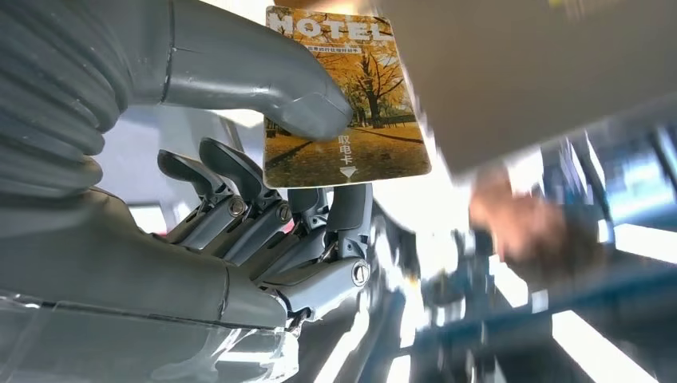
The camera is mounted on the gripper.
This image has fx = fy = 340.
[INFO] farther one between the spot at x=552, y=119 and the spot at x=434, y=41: the spot at x=434, y=41
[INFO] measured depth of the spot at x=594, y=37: 0.293 m
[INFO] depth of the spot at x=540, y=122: 0.292 m
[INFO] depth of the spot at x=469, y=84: 0.317 m
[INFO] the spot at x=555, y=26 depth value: 0.305 m
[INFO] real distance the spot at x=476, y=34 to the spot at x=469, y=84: 0.051 m
